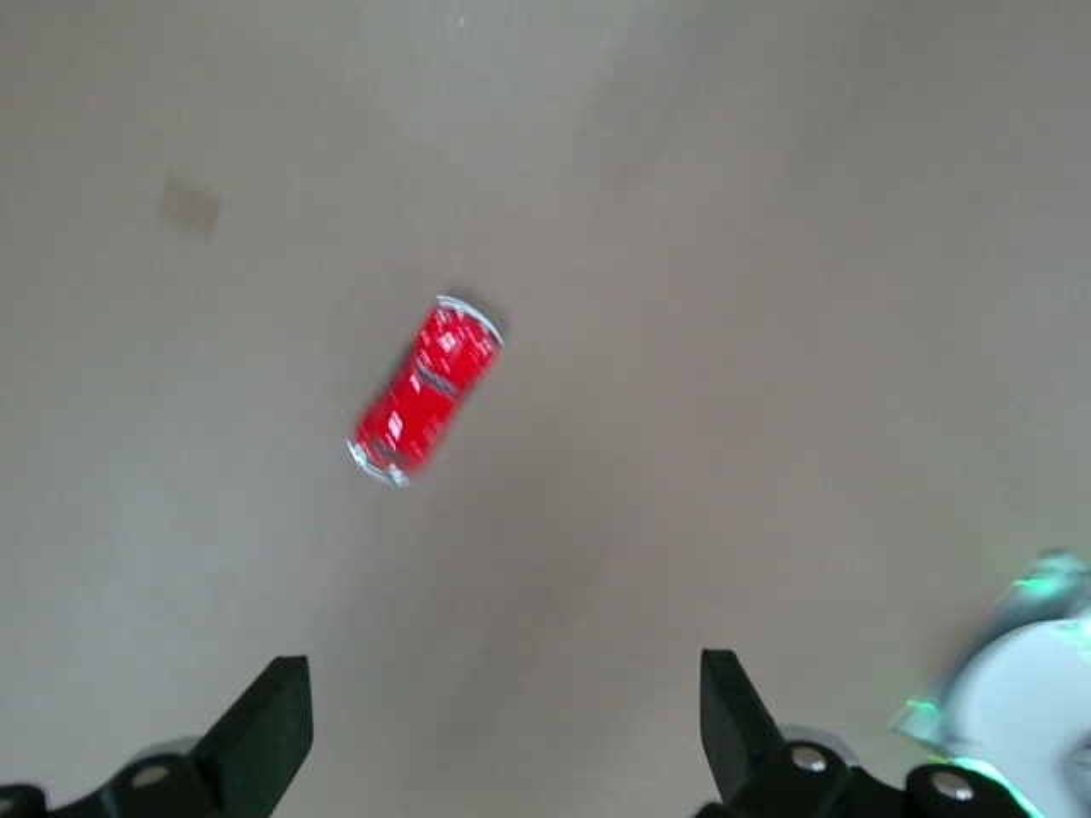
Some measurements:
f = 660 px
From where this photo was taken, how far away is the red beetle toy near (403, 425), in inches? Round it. 15 in
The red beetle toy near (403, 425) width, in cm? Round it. 4 cm
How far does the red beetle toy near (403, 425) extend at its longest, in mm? 122 mm
